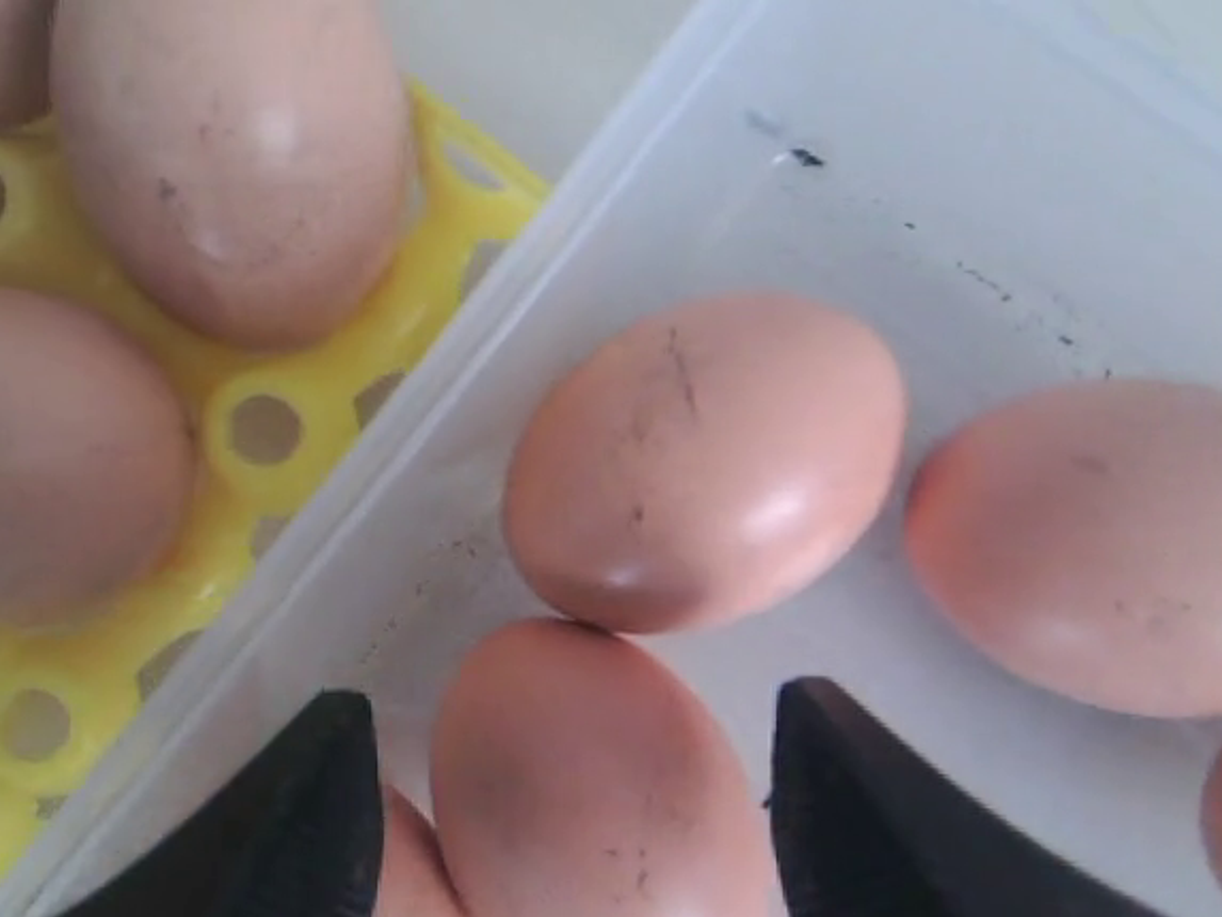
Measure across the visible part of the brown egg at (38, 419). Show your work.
Real size ≈ 4.0 cm
Opposite edges: (38, 295), (38, 623)
Apparent size = 623 − 295 = 328 px
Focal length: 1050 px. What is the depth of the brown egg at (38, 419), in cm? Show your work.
Depth = focal length × real size ÷ apparent size = 1050 × 4.0 ÷ 328 = 12.8 cm
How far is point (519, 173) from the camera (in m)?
0.148
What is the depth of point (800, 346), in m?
0.127
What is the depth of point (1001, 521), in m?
0.128
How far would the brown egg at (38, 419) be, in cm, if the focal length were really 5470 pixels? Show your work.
Depth = focal length × real size ÷ apparent size = 5470 × 4.0 ÷ 328 = 66.7 cm
